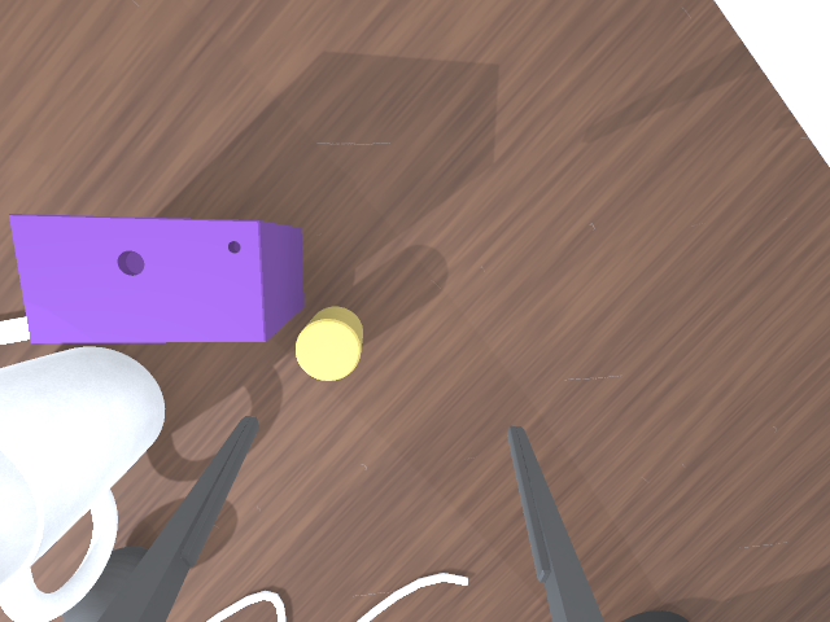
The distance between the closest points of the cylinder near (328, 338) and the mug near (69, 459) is 8 cm.
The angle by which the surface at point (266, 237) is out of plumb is 1°.
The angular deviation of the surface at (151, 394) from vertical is 4°.
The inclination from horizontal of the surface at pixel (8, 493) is 87°.
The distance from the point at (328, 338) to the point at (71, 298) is 9 cm.
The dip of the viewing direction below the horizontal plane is 78°.
